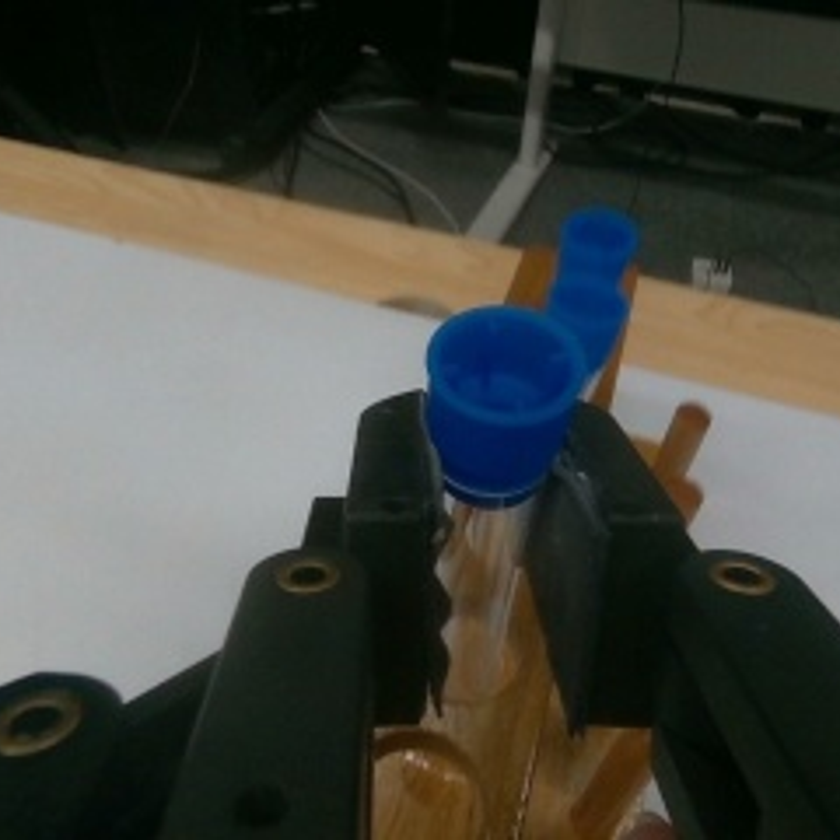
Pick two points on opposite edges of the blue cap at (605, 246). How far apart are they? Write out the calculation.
Real size ≈ 1.6 cm
Edge pixels: (563, 240), (635, 251)
Size in pixels = √((635 - 563)² + (251 - 240)²) = 73 px
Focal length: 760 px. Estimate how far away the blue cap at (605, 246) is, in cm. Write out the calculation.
Depth = focal length × real size / size in pixels = 760 × 1.6 / 73 = 16.7 cm
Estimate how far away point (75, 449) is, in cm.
28.6
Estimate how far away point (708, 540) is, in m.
0.262
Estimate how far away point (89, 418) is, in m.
0.297
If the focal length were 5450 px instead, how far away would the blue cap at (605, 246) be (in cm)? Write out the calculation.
Depth = focal length × real size / size in pixels = 5450 × 1.6 / 73 = 119.5 cm
